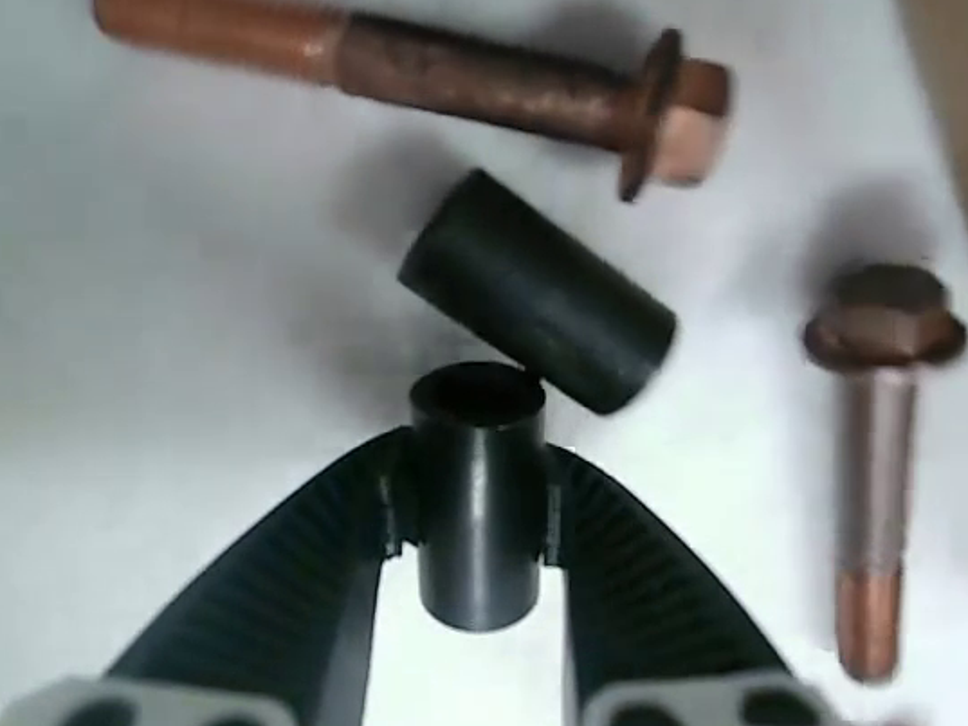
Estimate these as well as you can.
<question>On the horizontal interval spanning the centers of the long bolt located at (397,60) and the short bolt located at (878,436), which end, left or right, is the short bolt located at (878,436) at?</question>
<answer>right</answer>
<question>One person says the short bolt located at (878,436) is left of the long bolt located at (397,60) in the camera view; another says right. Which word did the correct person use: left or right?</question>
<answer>right</answer>
